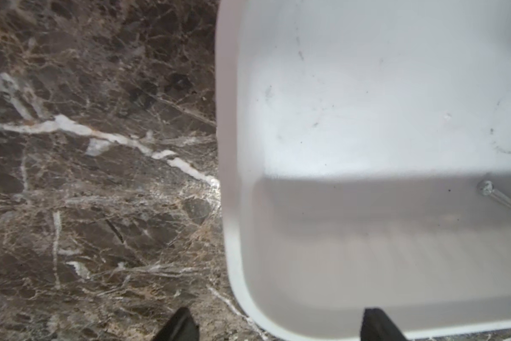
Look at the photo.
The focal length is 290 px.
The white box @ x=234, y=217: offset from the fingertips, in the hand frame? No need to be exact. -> 1 centimeter left; 3 centimeters up; 1 centimeter forward
